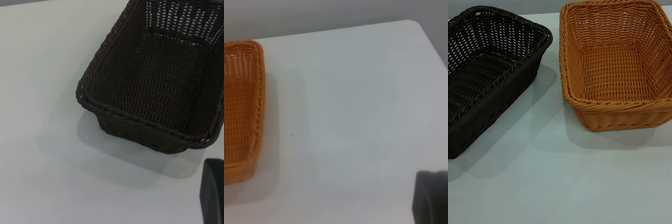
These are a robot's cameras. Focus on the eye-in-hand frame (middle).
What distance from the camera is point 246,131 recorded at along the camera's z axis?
524 mm

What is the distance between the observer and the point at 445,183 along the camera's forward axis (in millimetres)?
112

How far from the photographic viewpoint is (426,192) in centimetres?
11.0

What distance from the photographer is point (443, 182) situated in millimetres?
113

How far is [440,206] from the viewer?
0.314 ft
